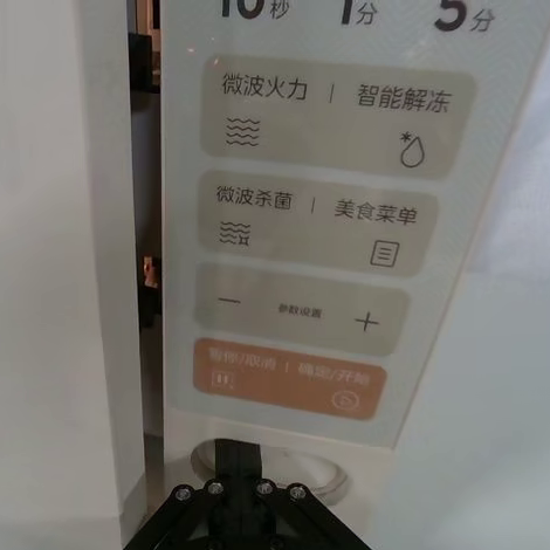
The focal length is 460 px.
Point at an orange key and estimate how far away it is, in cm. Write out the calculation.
Position in the image: (284, 378)
Endpoints: (194, 364), (381, 395)
Size in pixels = √((381 - 194)² + (395 - 364)²) = 190 px
Actual size ≈ 5.8 cm
Depth = focal length · actual size / size in pixels = 460 · 5.8 / 190 = 14.0 cm
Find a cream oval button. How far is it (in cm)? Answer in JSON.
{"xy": [325, 479], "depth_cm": 16.4}
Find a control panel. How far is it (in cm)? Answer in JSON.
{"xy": [309, 211], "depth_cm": 11.4}
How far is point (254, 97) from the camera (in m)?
0.103
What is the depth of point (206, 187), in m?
0.117
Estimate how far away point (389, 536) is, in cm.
19.4
